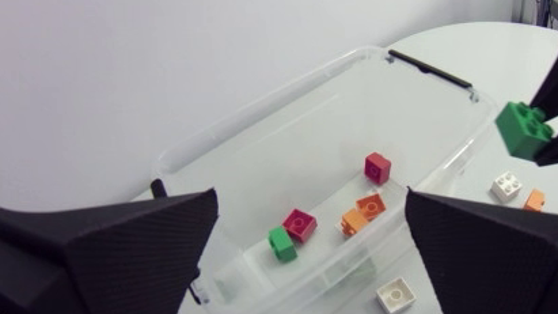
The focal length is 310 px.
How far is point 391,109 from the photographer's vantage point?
350 millimetres

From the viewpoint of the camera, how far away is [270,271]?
36.2 centimetres

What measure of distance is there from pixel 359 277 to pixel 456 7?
929mm

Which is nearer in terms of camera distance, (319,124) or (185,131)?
(319,124)

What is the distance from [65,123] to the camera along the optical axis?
393mm

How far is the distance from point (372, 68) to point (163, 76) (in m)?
0.317

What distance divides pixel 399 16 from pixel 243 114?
1.925ft

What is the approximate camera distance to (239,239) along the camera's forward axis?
372 millimetres

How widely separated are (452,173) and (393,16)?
604 millimetres

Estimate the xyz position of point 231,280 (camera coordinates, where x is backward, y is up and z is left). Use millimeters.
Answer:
(-246, -105, 42)

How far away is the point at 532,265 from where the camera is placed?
0.040 meters

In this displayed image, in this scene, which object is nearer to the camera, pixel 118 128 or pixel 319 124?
pixel 319 124

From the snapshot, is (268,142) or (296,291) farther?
(268,142)

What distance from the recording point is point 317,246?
0.370 meters

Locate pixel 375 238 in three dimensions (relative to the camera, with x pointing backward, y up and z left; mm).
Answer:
(-180, -52, -58)

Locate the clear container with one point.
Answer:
[432,101]

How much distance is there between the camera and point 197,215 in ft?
0.308

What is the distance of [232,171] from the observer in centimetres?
32.2
